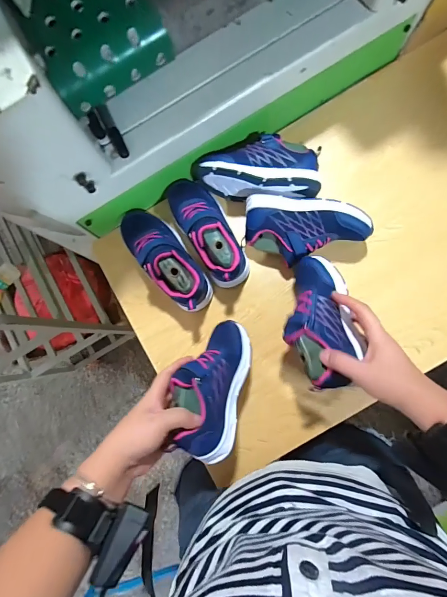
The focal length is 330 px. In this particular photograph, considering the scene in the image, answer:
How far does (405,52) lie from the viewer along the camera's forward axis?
1.936 ft

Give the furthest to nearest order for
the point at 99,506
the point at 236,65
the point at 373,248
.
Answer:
the point at 373,248 > the point at 236,65 > the point at 99,506

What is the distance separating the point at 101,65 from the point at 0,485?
5.141ft

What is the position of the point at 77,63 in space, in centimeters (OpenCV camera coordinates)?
(-16.3, -26.1, 37.3)

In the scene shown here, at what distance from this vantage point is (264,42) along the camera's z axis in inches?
19.09

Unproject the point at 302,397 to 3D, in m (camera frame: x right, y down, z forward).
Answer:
(0.127, 0.158, 0.535)

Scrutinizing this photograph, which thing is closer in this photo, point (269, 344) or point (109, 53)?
point (109, 53)

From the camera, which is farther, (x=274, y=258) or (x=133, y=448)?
(x=274, y=258)

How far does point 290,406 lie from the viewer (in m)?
0.53

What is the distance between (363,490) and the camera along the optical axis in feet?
1.25

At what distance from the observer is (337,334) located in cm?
44.7

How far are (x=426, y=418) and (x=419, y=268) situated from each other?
279 mm

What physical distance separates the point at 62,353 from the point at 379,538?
1011mm

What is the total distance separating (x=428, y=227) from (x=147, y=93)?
0.48m

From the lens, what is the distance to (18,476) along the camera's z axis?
1319mm

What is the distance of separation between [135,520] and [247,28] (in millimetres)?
646

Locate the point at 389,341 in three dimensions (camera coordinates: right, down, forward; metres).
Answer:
(0.198, 0.051, 0.399)

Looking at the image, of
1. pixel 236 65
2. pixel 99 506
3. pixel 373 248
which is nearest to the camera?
pixel 99 506

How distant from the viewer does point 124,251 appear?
595 mm

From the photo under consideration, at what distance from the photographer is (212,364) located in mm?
452

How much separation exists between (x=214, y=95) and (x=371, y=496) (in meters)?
0.56

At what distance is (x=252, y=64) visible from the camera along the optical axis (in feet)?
1.59
